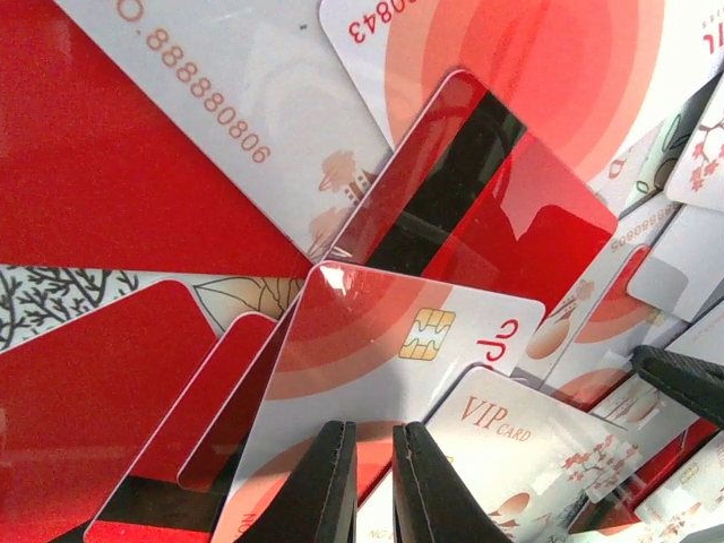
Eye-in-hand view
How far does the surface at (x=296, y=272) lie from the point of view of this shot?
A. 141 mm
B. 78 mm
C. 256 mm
B

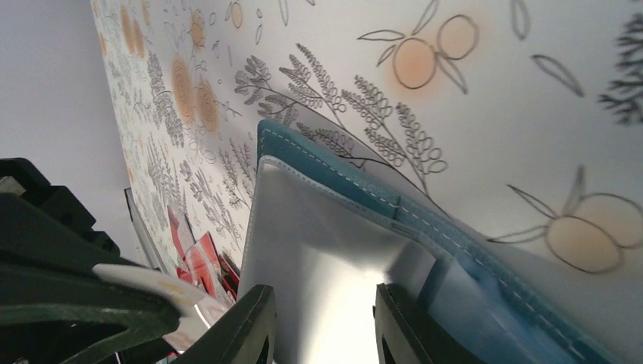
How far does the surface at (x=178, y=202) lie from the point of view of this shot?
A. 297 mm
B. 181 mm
A

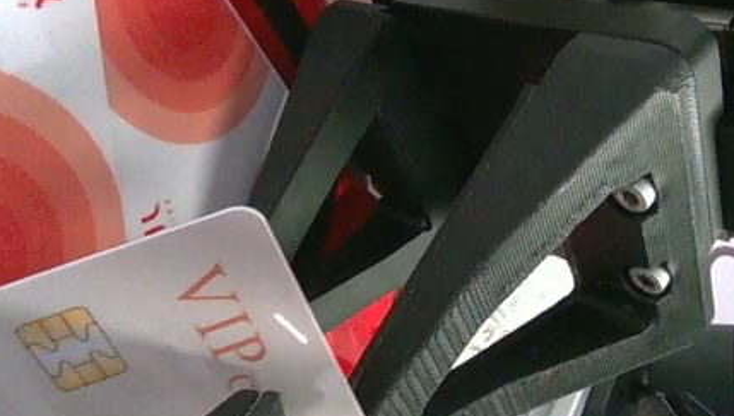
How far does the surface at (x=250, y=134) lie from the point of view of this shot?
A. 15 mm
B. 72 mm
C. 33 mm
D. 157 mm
D

